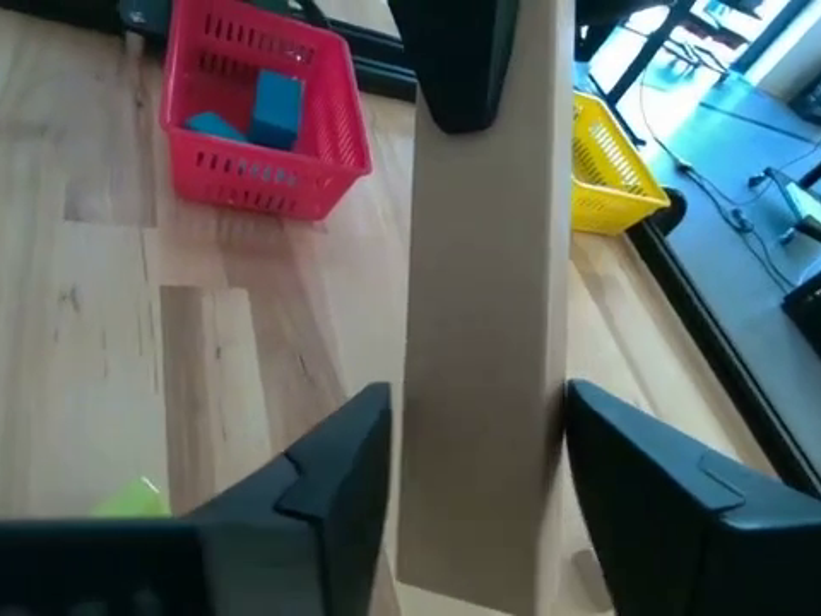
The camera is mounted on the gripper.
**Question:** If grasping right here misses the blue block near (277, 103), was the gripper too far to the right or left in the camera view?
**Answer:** Right.

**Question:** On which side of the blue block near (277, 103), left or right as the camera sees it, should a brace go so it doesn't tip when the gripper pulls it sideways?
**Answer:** Right.

